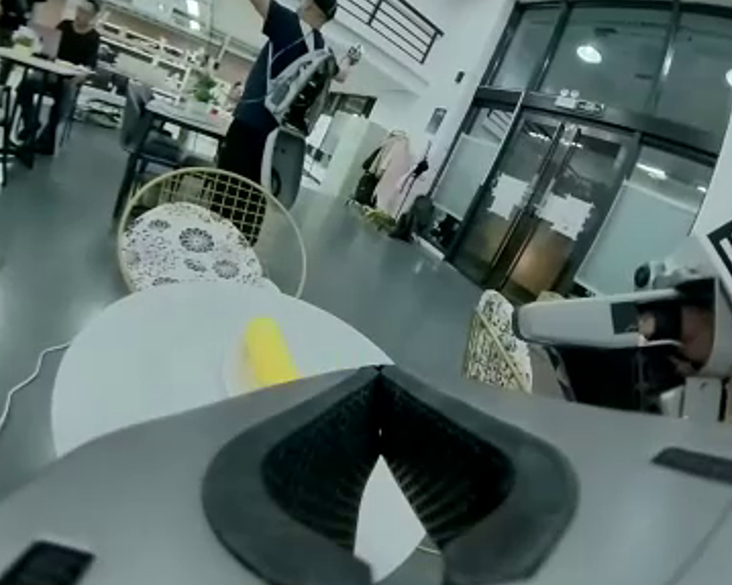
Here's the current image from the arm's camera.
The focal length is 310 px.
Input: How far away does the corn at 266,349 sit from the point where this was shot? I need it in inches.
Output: 16.0 in
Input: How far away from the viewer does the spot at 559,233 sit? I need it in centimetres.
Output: 333.1 cm
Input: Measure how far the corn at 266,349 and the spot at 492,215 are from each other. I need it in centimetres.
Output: 421.8 cm
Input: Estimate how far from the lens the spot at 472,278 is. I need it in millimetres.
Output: 4196 mm
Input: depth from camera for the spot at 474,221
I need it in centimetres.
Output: 421.3 cm
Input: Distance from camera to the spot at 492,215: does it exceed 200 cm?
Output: yes
